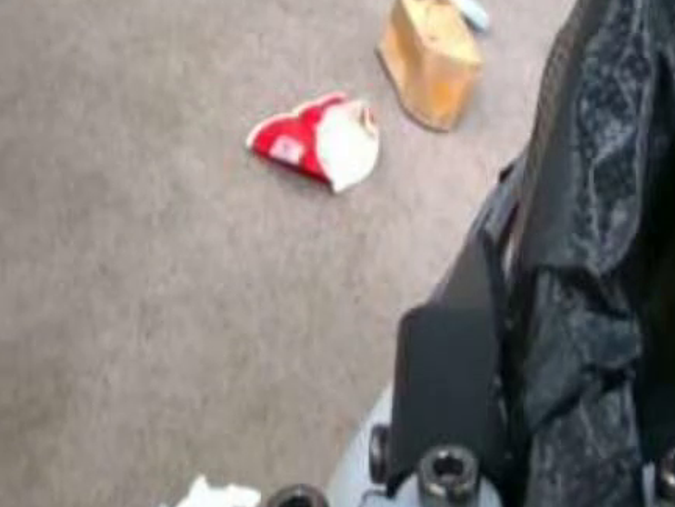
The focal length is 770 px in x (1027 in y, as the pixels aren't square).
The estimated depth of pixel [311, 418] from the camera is 689 mm.
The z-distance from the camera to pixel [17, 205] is 750 mm.
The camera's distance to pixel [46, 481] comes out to 592 mm.
